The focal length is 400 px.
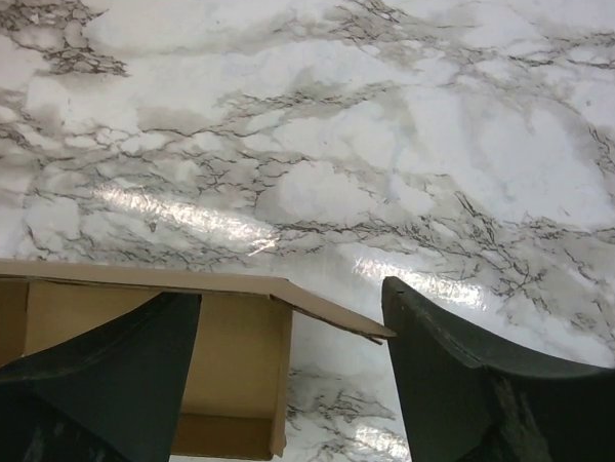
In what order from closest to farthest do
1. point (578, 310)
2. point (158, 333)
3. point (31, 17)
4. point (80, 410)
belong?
point (80, 410) → point (158, 333) → point (578, 310) → point (31, 17)

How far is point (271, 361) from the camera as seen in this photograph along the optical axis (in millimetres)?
264

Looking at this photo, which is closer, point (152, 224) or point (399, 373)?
point (399, 373)

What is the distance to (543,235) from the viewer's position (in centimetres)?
27.0

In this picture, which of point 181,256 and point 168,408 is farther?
point 181,256

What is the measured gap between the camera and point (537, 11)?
0.956 feet

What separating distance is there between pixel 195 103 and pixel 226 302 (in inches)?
5.76

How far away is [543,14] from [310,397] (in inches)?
12.47

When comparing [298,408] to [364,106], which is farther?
[364,106]

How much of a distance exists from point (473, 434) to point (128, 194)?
0.276 metres

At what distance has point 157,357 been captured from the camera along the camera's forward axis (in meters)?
0.108

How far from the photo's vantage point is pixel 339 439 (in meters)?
0.259

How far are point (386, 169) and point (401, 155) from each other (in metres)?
0.014

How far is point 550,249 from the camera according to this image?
268mm

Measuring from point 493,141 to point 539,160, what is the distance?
0.034 m

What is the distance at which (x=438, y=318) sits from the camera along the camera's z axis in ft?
0.331

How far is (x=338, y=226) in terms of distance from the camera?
277 mm

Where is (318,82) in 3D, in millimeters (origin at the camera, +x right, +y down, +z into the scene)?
(8, -107, 292)

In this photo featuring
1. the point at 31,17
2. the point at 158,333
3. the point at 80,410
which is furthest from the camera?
the point at 31,17

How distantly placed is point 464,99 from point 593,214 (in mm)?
117

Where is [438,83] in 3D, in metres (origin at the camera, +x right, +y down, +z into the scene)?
(0.093, -0.105, 0.288)

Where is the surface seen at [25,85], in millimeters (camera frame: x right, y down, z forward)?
(-216, -111, 304)

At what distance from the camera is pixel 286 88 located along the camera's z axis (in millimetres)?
293
